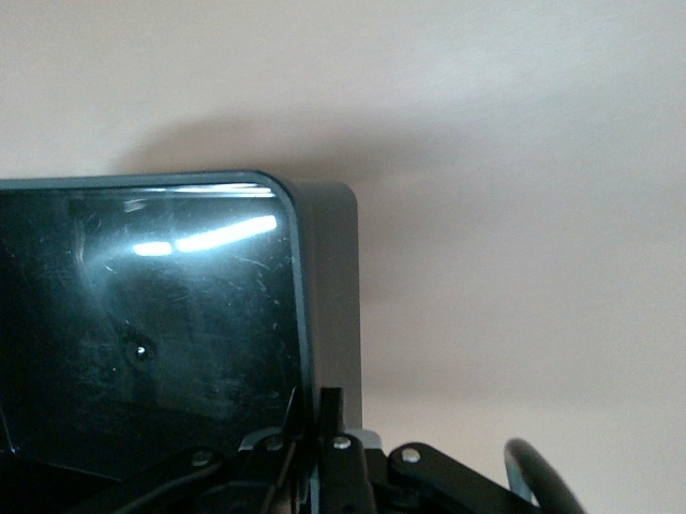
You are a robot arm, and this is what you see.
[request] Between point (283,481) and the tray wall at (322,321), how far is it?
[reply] 6.3 centimetres.
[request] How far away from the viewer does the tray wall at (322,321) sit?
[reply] 15.4 centimetres.
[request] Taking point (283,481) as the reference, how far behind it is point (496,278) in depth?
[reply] 23.8 centimetres.
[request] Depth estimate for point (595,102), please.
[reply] 28.6 centimetres.
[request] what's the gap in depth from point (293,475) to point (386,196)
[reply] 21.8 centimetres.
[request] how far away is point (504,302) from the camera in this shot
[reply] 34.2 centimetres.
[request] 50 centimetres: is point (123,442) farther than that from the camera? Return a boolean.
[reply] False
